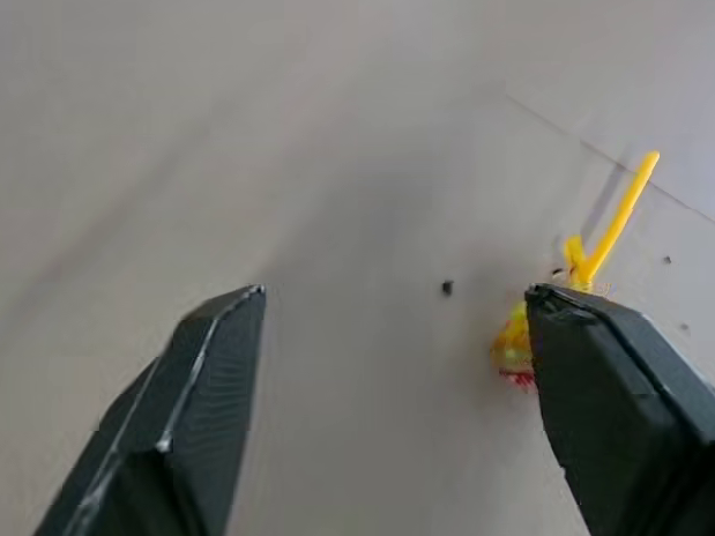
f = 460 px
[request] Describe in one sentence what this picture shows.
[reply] Two dark gripper fingers reach over a pale grey surface with a few small dark specks, and a small yellow and red object with a stick-like part is partly hidden behind the right finger.
[request] farther from camera: the spot at pixel (330,108) or the spot at pixel (632,385)?
[reply] The spot at pixel (330,108) sits farther back.
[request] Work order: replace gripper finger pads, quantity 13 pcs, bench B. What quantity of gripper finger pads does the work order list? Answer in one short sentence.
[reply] The work order lists 13 pcs.
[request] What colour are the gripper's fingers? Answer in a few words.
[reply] Black or dark grey
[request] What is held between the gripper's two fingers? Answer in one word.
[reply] Nothing
[request] Pick the farther one: the spot at pixel (422,306) or the spot at pixel (248,296).
[reply] The more distant is the spot at pixel (422,306).
[request] How far is the point at (588,265) from the spot at pixel (422,306) (meters)?
[reply] Around 0.060 m.
